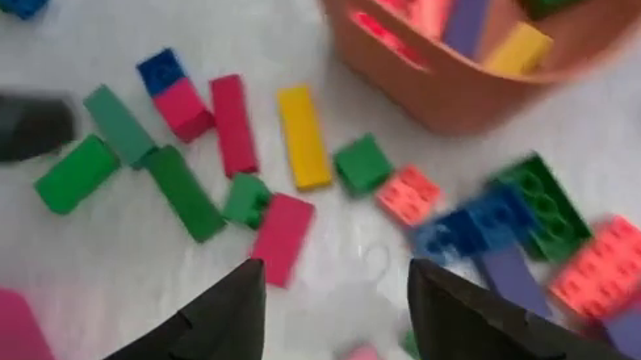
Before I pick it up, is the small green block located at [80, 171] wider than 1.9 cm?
Yes.
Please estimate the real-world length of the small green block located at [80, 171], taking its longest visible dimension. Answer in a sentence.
The estimate for the length of the small green block located at [80, 171] is 6.1 cm.
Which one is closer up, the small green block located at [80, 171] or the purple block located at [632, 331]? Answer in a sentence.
Measured from the camera, the closer of the small green block located at [80, 171] and the purple block located at [632, 331] is the purple block.
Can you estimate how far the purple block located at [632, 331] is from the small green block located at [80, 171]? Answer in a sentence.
The distance of the small green block located at [80, 171] from the purple block located at [632, 331] is about 36.7 cm.
